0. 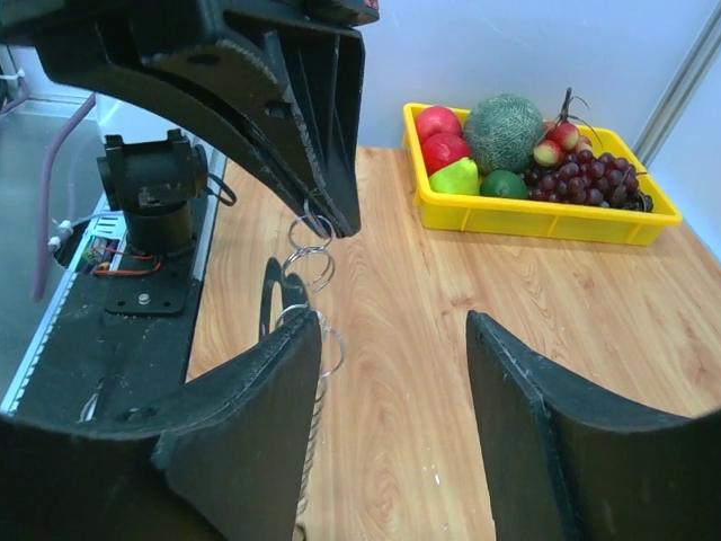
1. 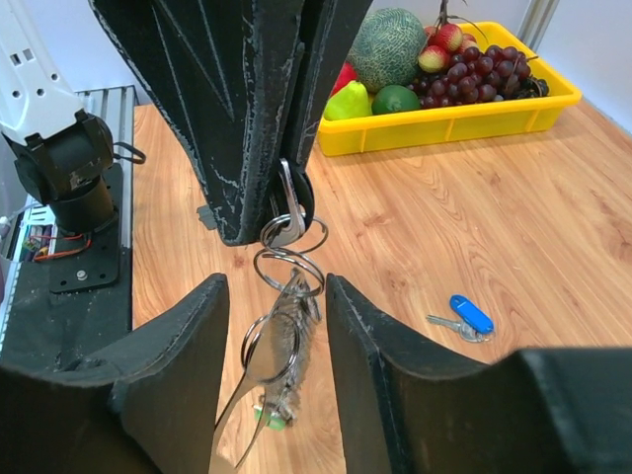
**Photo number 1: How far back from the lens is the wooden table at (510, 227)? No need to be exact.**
About 519 millimetres.

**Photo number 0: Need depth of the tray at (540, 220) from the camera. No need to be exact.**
I'd estimate 620 millimetres.

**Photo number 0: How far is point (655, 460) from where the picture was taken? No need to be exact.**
About 45 millimetres from the camera.

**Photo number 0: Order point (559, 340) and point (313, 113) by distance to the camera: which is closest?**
Closer: point (313, 113)

